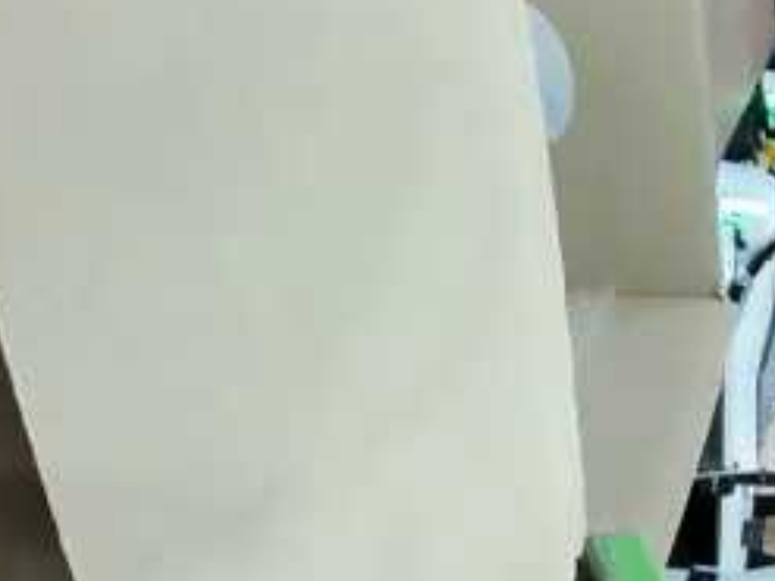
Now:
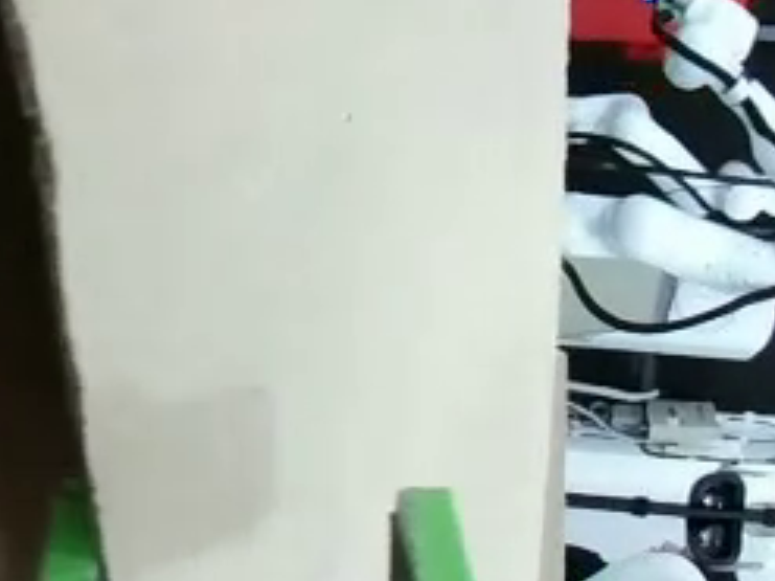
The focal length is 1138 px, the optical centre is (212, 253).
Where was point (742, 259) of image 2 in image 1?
out of view
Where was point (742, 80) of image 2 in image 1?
out of view
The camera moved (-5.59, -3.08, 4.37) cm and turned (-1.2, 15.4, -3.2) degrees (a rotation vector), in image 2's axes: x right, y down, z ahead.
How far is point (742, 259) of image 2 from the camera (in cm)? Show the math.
In image 1: out of view, so can't triangulate
Estimated depth ~ 183.8 cm
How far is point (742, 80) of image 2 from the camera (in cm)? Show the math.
In image 1: out of view, so can't triangulate
Estimated depth ~ 173.2 cm
